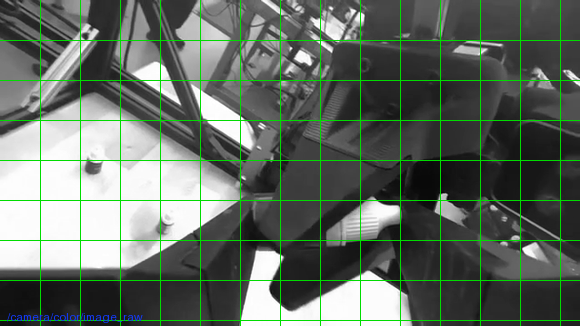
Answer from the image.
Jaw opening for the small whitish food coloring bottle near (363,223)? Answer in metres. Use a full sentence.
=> The estimated width of the small whitish food coloring bottle near (363,223) is 0.011 m.
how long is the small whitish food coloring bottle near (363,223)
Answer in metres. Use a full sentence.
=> The true length of the small whitish food coloring bottle near (363,223), not its pixel size, is 0.025 m.
